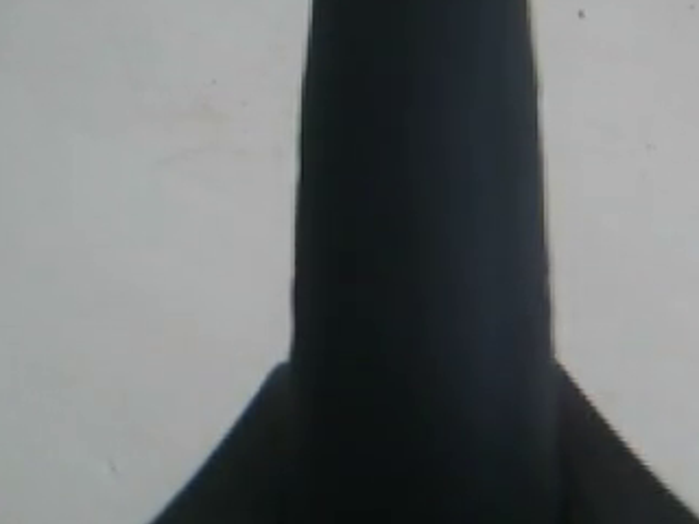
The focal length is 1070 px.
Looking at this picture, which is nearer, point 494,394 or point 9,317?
point 494,394

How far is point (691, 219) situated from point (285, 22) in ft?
0.377

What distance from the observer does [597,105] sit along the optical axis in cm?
26.7

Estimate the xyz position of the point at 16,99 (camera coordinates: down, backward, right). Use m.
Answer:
(-0.043, -0.288, -0.088)

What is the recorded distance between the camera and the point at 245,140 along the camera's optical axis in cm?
27.9

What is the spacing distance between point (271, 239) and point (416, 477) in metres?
0.200

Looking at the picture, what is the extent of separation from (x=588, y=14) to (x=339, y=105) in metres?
0.197

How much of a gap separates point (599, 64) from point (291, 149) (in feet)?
0.269

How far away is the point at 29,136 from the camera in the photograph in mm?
287

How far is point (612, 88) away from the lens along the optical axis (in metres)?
0.266

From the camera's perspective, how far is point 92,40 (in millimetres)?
284

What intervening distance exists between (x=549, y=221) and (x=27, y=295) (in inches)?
5.35

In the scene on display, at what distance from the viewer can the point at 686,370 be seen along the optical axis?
0.265m

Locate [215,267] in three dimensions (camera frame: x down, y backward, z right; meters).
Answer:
(0.001, -0.281, -0.034)

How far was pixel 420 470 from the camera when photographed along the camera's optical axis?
0.267 ft

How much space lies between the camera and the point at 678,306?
0.265 m

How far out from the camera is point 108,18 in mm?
284

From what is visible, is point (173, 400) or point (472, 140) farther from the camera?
point (173, 400)

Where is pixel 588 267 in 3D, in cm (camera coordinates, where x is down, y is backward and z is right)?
(0.1, -26.8, 6.0)

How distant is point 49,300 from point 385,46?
0.219m

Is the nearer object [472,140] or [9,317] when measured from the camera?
[472,140]
